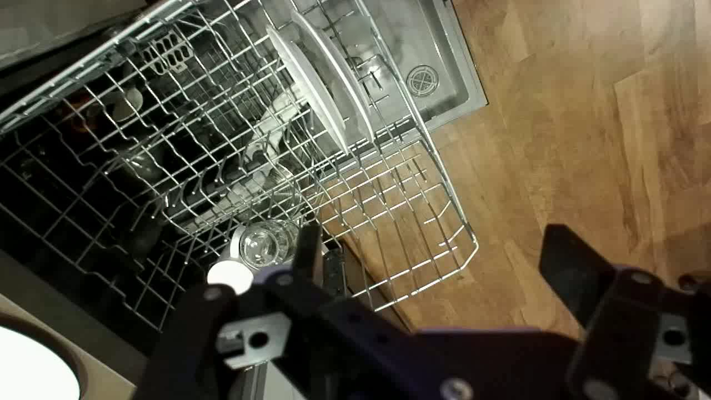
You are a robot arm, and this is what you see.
estimated depth of pixel (x=294, y=28): 0.538 metres.
lens-to-pixel (x=656, y=199) distance: 1.554 metres.
closer one (pixel (x=552, y=157), pixel (x=357, y=340)): Pixel (x=357, y=340).
pixel (x=571, y=384) z distance from camera: 0.072 metres.
pixel (x=234, y=121) range from camera: 0.742 metres.
pixel (x=596, y=280) observed depth: 0.126 metres.
line length pixel (x=294, y=28) to pixel (x=596, y=280): 0.509 metres.
